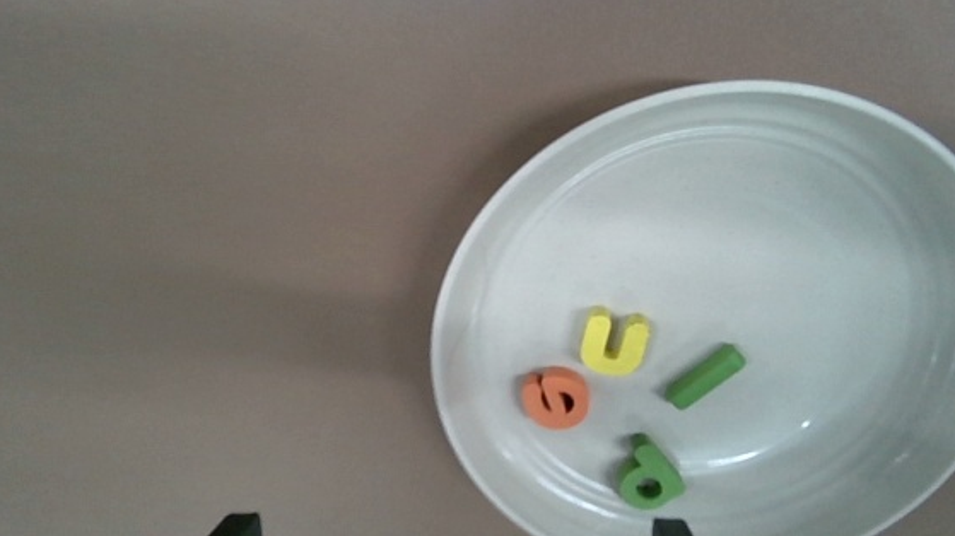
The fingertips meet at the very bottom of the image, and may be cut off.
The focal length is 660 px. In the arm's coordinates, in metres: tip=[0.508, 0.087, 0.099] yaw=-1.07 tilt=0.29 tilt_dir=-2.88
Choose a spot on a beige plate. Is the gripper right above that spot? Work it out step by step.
Beige plate: at (844, 188)
Going straight down, the gripper lands at: (492, 352)
Error right in the picture: about 0.119 m
Error up in the picture: about 0.065 m
Picture right, in the arm's axes = (cos(yaw), sin(yaw)) = (cos(-1.07), sin(-1.07)) = (0.480, -0.877)
Picture up, in the arm's axes = (-sin(yaw), cos(yaw)) = (0.877, 0.480)
Move = error right * picture right + error up * picture up = 0.119 * (0.480, -0.877) + 0.065 * (0.877, 0.480) = (0.114, -0.073) m
New position = tip + move = (0.508, 0.087) + (0.114, -0.073) = (0.622, 0.014) m
Distance to move = sqrt(0.114^2 + (-0.073)^2) = 0.135 m
Lined up (within 0.02 m)? 0.135 >= 0.02, so no
